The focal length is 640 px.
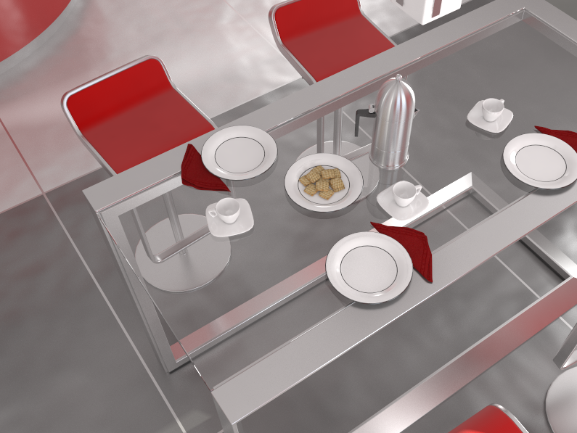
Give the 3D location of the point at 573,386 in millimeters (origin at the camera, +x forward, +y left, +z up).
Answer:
(2398, -1089, -650)

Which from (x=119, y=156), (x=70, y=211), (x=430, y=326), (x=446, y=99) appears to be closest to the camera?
(x=446, y=99)

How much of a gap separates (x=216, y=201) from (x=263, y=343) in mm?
450

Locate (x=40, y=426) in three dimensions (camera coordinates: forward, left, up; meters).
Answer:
(2.40, 0.92, -0.78)

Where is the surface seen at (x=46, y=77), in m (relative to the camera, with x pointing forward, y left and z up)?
(3.66, 1.34, 0.77)

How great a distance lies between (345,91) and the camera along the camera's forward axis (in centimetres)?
200

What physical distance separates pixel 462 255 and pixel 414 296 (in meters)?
0.18

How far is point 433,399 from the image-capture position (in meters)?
2.38

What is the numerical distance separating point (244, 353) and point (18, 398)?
1429mm

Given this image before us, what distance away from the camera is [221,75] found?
3623 millimetres

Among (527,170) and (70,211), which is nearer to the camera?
(527,170)

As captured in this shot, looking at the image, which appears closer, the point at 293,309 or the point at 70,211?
the point at 293,309

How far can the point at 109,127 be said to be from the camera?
2312mm

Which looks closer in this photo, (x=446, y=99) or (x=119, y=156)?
(x=446, y=99)

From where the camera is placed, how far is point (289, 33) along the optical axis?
2.60 metres

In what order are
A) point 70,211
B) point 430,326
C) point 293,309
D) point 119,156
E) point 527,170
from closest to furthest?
1. point 293,309
2. point 527,170
3. point 119,156
4. point 430,326
5. point 70,211

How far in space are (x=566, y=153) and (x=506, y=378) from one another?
1.03 m

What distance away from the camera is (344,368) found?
2494 mm

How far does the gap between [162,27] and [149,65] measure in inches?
65.2

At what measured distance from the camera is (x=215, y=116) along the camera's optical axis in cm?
342

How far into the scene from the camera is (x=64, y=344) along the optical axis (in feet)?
8.57

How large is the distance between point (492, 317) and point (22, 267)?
2.02 m

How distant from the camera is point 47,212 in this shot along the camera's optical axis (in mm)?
3044
